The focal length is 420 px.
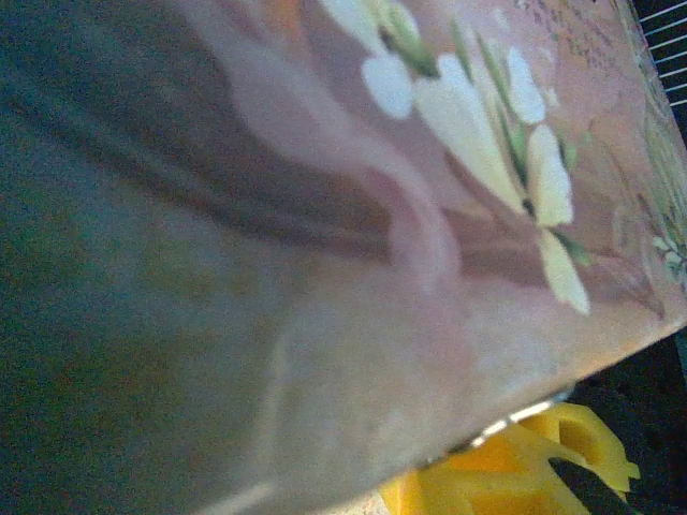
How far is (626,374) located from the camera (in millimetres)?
128

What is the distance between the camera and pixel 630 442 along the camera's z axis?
111 millimetres

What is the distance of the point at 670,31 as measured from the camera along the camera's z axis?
0.494 meters

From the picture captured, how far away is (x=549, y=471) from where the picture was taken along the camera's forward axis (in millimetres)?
58

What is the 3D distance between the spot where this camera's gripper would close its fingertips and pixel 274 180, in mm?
60

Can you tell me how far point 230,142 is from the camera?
5.2 cm

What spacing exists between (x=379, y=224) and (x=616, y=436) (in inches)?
3.86

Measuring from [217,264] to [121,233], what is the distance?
0.010 m

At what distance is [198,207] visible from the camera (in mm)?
48

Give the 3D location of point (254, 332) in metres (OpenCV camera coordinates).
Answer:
(-0.010, 0.009, 0.048)

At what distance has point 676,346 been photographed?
12.7cm

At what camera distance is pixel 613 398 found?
0.118 metres

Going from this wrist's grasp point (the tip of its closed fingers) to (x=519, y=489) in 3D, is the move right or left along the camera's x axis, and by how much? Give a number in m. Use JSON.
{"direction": "right", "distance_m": 0.022}

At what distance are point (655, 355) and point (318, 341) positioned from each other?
127 millimetres

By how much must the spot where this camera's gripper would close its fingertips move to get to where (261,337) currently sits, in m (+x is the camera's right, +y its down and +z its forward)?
(-0.011, -0.025, -0.045)

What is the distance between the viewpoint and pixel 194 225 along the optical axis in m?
0.047

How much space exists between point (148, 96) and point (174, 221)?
0.015m

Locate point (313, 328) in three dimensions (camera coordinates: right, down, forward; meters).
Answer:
(-0.004, 0.009, 0.052)

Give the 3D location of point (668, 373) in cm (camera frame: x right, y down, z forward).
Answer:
(9.6, 3.4, 12.2)
